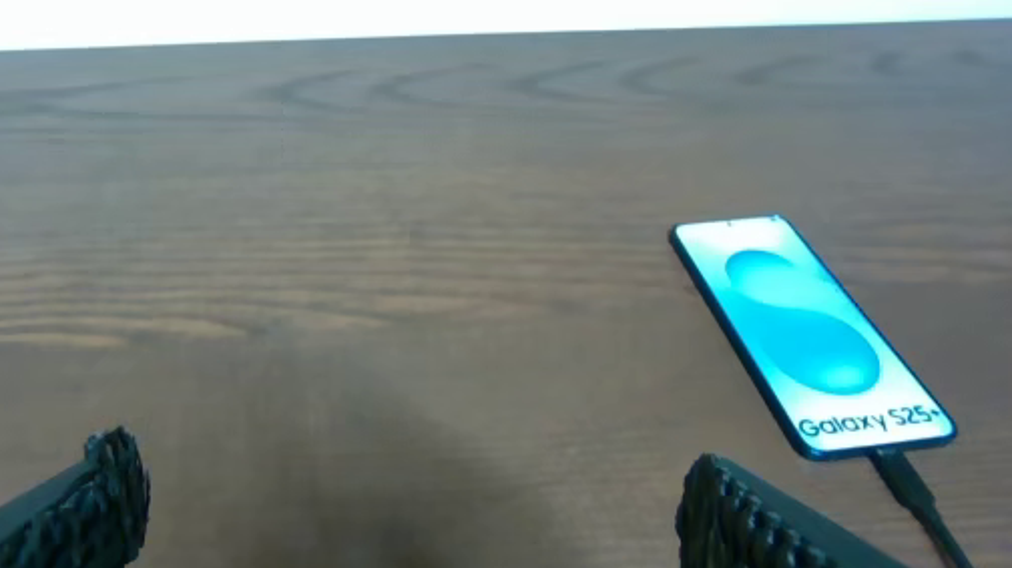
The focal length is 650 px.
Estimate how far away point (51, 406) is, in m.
0.305
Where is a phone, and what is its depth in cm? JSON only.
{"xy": [854, 404], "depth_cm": 30.3}
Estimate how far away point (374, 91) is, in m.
0.529
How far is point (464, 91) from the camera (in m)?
0.531
